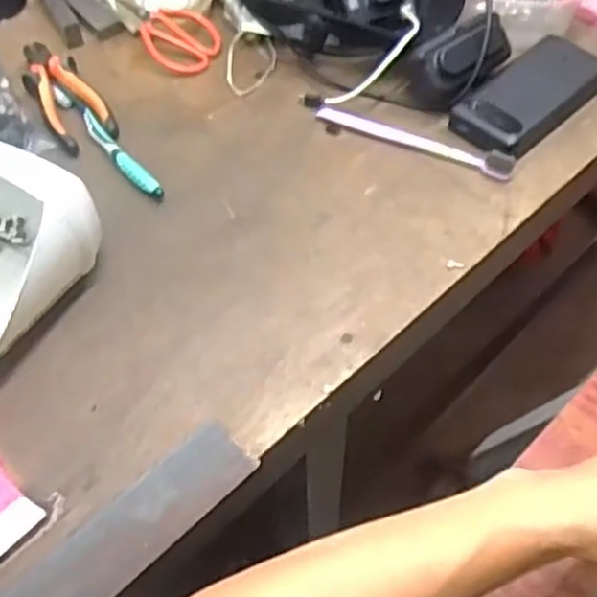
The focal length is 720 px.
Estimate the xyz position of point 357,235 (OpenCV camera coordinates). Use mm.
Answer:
(48, -51, 590)

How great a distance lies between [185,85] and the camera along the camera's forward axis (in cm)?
70.2

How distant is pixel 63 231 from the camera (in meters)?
0.511

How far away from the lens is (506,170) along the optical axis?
616 mm

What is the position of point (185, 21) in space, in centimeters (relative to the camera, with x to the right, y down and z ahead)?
(-11.3, -27.6, 72.9)

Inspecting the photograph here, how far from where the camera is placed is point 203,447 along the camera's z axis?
484 millimetres

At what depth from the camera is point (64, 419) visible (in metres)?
0.500

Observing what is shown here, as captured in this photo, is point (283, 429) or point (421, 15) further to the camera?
point (421, 15)

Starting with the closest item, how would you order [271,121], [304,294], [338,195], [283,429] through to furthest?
[283,429], [304,294], [338,195], [271,121]

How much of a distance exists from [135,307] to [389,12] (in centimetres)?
39.4

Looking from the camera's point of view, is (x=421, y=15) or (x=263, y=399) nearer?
(x=263, y=399)

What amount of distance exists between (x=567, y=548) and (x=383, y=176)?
376mm

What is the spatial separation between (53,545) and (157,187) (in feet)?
0.983

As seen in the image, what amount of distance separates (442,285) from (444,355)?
65.4 centimetres

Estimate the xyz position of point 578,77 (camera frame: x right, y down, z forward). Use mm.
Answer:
(259, -205, 673)

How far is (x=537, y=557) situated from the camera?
0.334 m

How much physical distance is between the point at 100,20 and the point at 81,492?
505mm

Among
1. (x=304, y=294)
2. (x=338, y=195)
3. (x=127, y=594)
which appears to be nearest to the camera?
(x=127, y=594)

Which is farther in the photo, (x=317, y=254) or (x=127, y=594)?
(x=317, y=254)

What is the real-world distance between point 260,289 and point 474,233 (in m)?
0.182

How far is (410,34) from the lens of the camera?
66.0cm

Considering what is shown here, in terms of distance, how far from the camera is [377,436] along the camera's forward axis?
3.569ft

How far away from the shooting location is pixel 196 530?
1.497 feet
